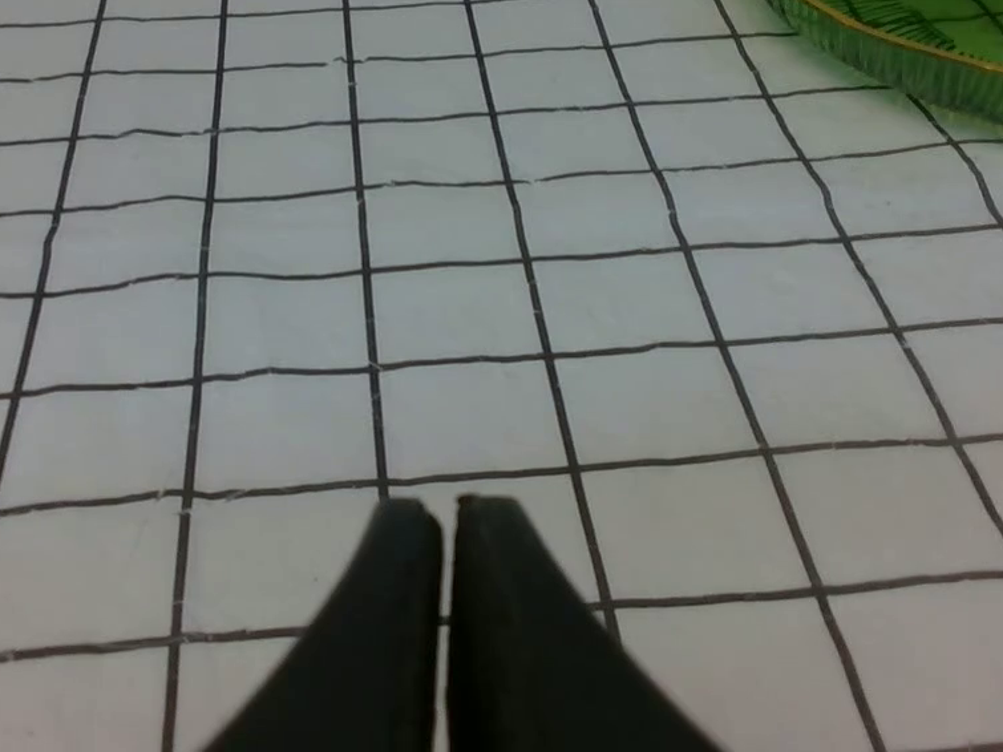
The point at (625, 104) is 0.0 cm above the tabletop.
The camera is 23.1 cm above the tabletop.
